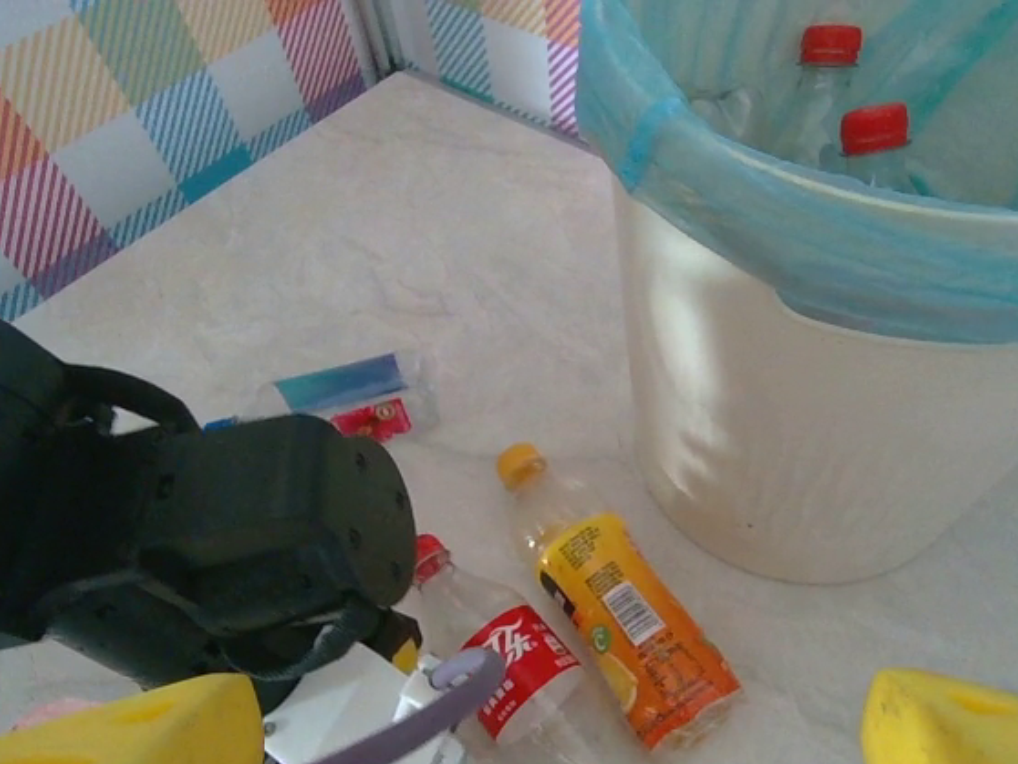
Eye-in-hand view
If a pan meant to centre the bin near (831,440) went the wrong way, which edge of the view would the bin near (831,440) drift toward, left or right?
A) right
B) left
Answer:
A) right
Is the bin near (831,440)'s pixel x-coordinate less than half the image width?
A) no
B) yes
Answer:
A) no
